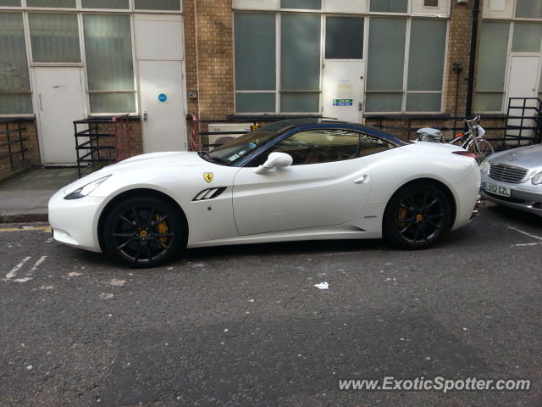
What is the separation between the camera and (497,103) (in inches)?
488

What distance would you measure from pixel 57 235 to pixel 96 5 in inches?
291

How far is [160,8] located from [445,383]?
10.0m

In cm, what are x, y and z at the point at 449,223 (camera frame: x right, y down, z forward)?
(199, 22, 552)

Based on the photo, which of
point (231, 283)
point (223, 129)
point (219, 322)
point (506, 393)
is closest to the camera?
point (506, 393)

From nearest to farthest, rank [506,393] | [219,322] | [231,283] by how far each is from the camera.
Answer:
[506,393] < [219,322] < [231,283]

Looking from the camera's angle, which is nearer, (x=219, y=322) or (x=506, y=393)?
(x=506, y=393)

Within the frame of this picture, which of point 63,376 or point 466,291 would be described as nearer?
point 63,376

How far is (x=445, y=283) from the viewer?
4.51 m

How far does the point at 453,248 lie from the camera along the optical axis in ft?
18.3

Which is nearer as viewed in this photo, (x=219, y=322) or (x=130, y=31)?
(x=219, y=322)

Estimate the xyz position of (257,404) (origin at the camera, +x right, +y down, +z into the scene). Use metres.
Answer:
(-0.07, 1.13, 2.78)

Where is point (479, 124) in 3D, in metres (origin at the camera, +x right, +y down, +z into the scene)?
(5.14, -1.95, 12.16)

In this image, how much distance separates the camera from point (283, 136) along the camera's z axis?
5234 millimetres

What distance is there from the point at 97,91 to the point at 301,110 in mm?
4537

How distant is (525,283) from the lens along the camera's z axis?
452 centimetres

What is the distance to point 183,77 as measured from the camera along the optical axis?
11.0m

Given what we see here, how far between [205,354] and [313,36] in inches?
365

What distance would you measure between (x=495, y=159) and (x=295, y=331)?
492cm

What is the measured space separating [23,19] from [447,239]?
9528 millimetres

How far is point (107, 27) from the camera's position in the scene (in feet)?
35.0

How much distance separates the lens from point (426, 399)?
9.29 feet

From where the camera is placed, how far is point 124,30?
35.1ft
